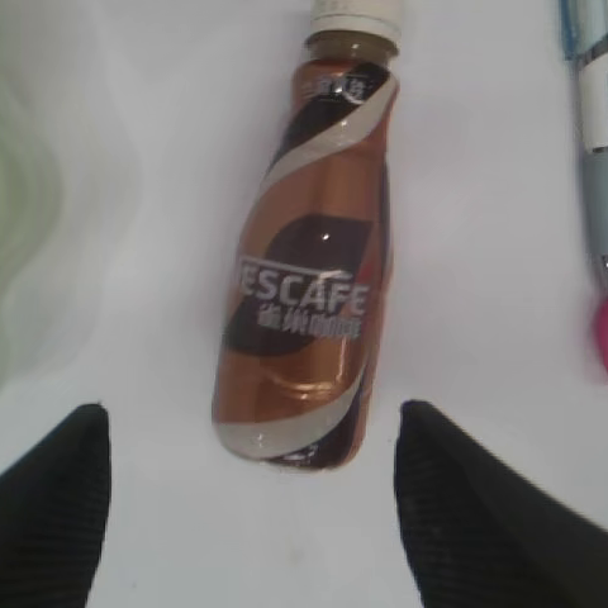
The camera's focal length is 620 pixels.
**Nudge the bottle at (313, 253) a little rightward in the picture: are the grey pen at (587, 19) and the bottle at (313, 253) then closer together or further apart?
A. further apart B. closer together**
B. closer together

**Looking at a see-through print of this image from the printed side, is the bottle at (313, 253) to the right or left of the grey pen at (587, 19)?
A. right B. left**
B. left

